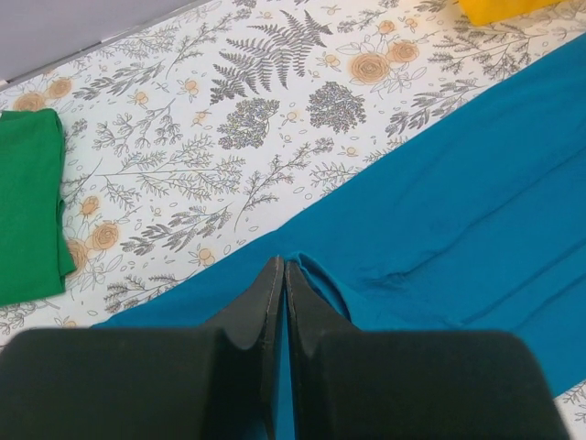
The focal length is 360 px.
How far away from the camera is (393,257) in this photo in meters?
0.300

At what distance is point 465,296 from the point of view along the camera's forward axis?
0.291 metres

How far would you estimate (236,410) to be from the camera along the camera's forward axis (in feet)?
0.152

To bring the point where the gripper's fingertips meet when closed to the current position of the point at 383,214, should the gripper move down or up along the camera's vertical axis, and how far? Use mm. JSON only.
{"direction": "up", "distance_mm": 25}

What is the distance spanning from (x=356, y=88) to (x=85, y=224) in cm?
30.6

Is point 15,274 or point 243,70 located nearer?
point 15,274

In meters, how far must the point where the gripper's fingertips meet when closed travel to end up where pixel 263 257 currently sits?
0.168

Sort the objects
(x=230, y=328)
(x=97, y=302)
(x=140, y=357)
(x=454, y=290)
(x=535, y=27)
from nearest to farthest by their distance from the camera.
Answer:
1. (x=140, y=357)
2. (x=230, y=328)
3. (x=454, y=290)
4. (x=97, y=302)
5. (x=535, y=27)

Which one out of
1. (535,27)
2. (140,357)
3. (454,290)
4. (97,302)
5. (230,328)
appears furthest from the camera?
(535,27)

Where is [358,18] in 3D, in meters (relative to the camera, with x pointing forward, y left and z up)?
(0.398, -0.081, 0.228)

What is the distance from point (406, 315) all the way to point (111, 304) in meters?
0.259

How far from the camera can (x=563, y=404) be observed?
0.262 metres

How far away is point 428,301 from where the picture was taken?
11.45 inches

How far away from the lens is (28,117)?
379mm

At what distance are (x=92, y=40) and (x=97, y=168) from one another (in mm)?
196

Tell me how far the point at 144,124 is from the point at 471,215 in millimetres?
336

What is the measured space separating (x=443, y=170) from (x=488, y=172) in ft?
0.126

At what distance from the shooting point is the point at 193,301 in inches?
12.10

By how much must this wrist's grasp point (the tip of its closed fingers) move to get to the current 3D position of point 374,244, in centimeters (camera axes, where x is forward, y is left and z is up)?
(15.9, -7.8, 0.0)

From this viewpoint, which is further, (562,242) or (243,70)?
(243,70)

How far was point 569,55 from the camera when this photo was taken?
34.4cm

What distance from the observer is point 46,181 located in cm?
35.7

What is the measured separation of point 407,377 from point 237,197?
0.321 meters

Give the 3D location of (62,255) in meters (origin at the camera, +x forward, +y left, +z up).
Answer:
(0.336, 0.211, -0.030)

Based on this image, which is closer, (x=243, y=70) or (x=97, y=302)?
(x=97, y=302)

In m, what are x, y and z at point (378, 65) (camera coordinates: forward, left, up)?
(0.375, -0.097, 0.165)

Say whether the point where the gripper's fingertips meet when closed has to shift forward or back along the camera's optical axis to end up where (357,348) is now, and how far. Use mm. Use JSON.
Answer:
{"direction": "back", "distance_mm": 117}
